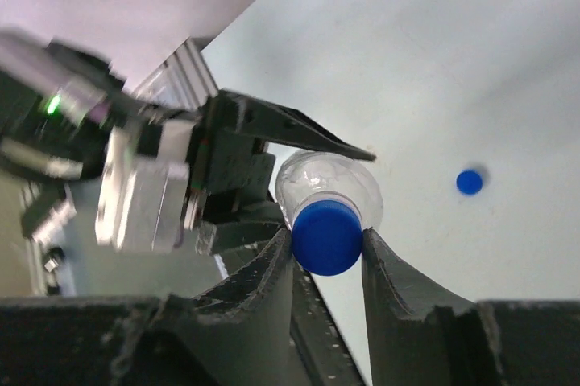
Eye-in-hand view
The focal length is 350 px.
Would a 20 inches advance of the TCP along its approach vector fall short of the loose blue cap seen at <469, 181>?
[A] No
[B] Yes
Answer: [A]
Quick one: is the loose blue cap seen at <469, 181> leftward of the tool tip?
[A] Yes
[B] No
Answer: [B]
